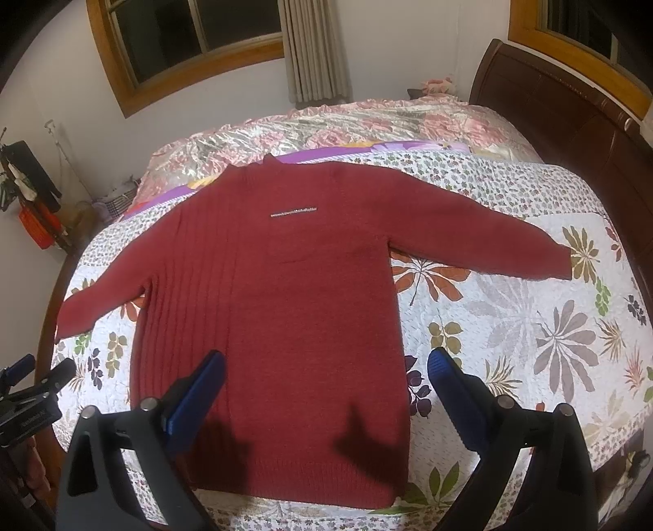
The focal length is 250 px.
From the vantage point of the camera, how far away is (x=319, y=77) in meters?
1.29

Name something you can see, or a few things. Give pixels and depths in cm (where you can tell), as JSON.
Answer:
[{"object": "dark wooden headboard", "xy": [571, 122]}, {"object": "thin silvery bar", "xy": [293, 211], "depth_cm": 42.6}, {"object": "wood-framed window", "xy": [183, 44]}, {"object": "pale curtain", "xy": [314, 49]}]

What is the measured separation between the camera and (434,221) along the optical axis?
382 mm

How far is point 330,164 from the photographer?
0.44 metres

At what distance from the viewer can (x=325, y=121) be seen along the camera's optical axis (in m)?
1.06

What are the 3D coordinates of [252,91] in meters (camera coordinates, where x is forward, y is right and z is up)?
(1.378, -0.539, 1.343)

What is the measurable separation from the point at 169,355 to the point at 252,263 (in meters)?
0.21

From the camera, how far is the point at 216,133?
1137 millimetres

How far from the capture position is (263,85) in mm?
1356

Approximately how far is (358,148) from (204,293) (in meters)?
0.41

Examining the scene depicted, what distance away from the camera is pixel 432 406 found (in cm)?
27.6

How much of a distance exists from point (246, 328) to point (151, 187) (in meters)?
1.12

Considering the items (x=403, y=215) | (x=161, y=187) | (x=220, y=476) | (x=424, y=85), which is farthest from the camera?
(x=424, y=85)

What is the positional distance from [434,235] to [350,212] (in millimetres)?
143

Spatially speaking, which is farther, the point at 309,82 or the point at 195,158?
the point at 309,82

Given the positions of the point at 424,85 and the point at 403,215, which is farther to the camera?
the point at 424,85

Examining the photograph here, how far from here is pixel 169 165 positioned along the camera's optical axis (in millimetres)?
1042

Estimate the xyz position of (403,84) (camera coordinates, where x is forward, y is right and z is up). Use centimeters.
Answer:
(145.8, 60.0, 151.1)
